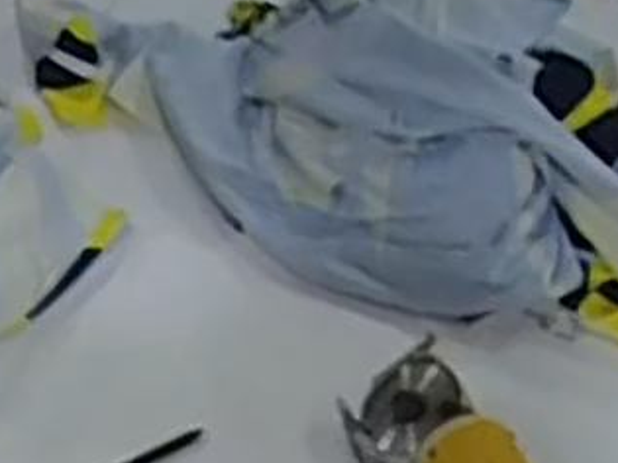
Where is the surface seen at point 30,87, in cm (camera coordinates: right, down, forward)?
(-21.9, -11.3, 118.5)

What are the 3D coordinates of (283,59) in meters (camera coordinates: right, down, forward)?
(-0.019, -0.127, 1.120)

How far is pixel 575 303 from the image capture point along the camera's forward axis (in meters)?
1.037

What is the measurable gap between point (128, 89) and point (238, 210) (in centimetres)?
15.7

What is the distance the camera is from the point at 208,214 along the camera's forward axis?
3.616 feet

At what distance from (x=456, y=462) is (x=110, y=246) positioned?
1.046ft

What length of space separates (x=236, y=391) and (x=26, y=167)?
21.7cm

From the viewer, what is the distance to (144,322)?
3.342ft

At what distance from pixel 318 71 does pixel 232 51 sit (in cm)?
11.0

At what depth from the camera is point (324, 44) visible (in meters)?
1.104

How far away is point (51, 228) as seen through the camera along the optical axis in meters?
1.022

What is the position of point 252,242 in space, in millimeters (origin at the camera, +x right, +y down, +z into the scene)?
(-41, 8, 1076)

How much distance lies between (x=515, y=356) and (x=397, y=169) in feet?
0.508

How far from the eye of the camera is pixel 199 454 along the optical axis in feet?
2.948

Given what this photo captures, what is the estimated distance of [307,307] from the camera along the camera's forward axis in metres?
1.031

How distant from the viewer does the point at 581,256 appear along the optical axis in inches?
41.09

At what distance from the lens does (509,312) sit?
3.378 ft
